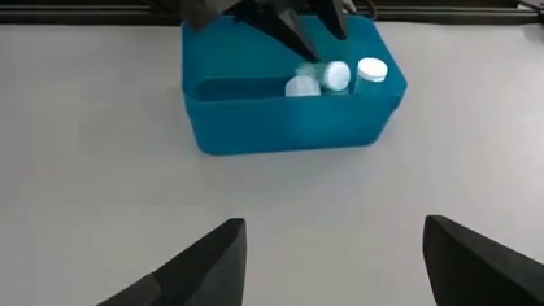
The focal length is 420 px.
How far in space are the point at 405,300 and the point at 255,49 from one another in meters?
0.26

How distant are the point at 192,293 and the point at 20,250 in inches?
11.14

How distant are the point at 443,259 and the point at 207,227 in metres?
0.24

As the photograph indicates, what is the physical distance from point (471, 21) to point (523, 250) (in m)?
0.35

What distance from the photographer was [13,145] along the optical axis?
365 mm

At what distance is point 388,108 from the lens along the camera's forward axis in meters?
0.35

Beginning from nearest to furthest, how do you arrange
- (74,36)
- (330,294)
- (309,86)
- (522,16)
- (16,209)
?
(330,294) < (16,209) < (309,86) < (74,36) < (522,16)

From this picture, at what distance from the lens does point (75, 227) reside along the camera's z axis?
0.31 metres

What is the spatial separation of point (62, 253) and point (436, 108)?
0.36 m

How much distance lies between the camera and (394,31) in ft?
1.73

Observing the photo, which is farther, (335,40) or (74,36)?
(74,36)

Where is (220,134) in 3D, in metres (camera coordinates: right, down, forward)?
(-0.041, -0.015, 0.345)

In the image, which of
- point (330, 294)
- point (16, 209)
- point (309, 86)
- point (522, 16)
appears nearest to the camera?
point (330, 294)

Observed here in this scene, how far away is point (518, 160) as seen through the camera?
15.08 inches

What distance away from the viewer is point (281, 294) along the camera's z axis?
0.28m

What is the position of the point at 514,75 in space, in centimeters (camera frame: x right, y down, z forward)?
(28.4, -9.1, 47.7)

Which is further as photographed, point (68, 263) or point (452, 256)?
point (68, 263)

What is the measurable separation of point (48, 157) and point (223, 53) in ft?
0.58

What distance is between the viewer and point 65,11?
19.30 inches

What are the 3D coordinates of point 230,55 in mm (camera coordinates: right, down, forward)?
(-39, -94, 414)

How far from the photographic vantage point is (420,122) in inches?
16.22

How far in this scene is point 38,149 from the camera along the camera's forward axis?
363 mm

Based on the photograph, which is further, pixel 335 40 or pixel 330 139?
pixel 335 40
